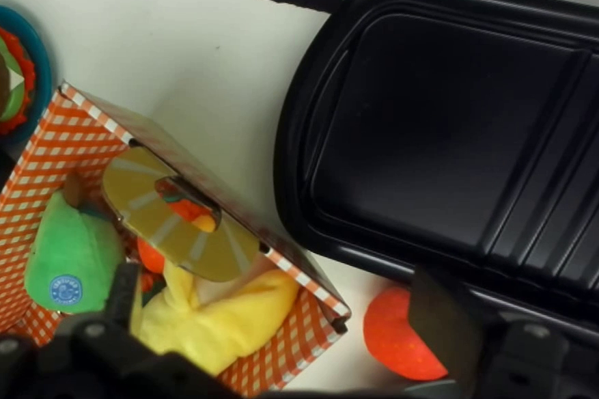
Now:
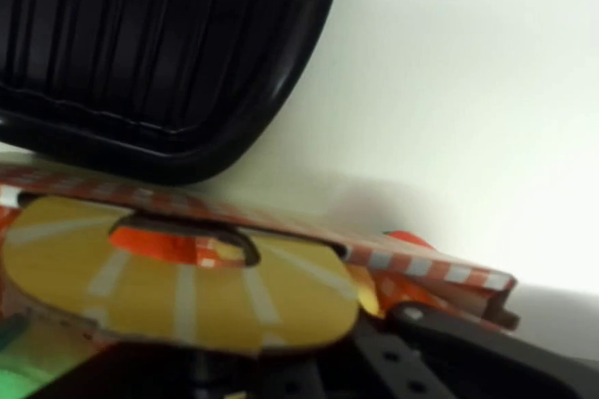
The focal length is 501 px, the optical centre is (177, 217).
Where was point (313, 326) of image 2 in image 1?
on the gripper
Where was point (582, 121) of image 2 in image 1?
out of view
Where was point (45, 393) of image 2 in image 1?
on the gripper
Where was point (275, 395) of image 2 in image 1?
on the gripper
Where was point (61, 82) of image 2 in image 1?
[555, 276]
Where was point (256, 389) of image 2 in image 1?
on the gripper
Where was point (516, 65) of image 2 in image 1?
out of view
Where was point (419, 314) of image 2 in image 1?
on the gripper
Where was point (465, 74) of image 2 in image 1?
out of view
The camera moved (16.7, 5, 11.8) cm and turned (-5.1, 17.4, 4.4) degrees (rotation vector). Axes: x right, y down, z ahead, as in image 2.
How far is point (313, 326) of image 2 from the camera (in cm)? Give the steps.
Match in image 1: it moves with the camera, so can't triangulate
Depth ≈ 9.6 cm
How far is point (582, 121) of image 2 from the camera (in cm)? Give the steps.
Match in image 1: out of view, so can't triangulate
Depth ≈ 20.4 cm
